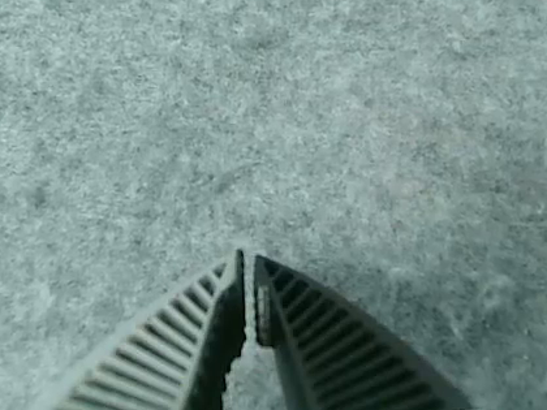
Checking the spot at pixel (x=39, y=212) against the spot at pixel (x=332, y=309), the farther from the camera turns out to be the spot at pixel (x=39, y=212).
The depth of the spot at pixel (x=156, y=175) is one hundred fifty-three millimetres.
The spot at pixel (x=478, y=327) appears at a camera distance of one hundred fifty millimetres.
The spot at pixel (x=100, y=149) appears at a camera distance of one hundred fifty-four millimetres.
Looking through the camera, the spot at pixel (x=218, y=132) is about one hundred fifty-five millimetres away.
The distance from the camera to the spot at pixel (x=321, y=206) is one hundred fifty-two millimetres.
